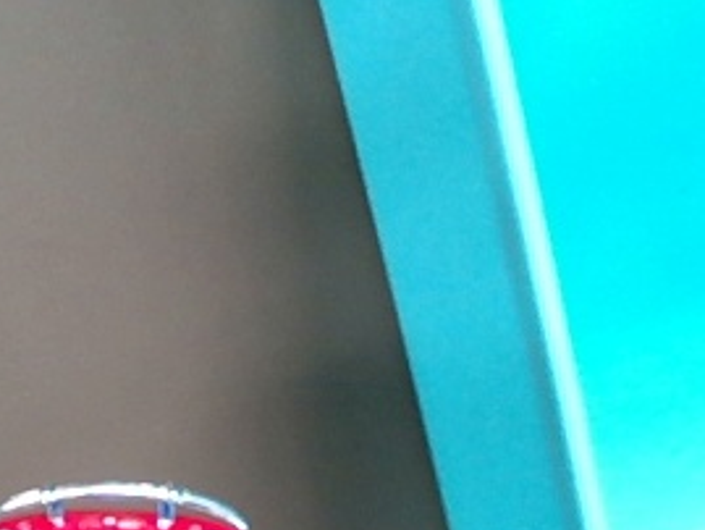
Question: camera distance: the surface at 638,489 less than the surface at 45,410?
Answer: no

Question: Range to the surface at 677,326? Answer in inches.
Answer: 12.1 inches

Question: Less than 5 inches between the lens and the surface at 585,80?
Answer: no

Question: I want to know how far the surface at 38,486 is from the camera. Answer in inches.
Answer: 9.8 inches

